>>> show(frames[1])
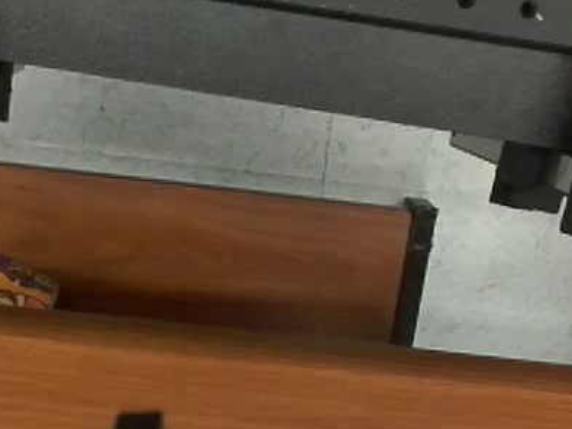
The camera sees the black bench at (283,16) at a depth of 421 mm.
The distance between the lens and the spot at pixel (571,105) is 434 mm.
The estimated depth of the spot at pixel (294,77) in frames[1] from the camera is 426 mm.
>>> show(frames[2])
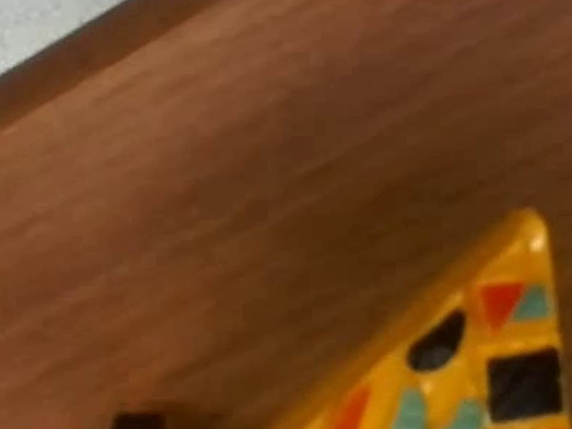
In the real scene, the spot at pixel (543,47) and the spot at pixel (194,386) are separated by 71 mm, point to point.
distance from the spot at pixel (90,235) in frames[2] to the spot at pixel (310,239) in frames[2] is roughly 33 mm
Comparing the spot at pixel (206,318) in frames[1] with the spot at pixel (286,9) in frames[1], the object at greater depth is the spot at pixel (206,318) in frames[1].
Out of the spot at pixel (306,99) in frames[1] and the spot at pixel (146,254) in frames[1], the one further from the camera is the spot at pixel (146,254) in frames[1].
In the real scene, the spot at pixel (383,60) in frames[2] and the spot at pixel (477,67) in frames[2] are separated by 13 mm, point to point.
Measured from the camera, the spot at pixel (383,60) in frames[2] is 154 mm away.
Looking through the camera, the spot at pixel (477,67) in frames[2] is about 154 mm away.
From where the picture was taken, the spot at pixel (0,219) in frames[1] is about 1079 mm away.
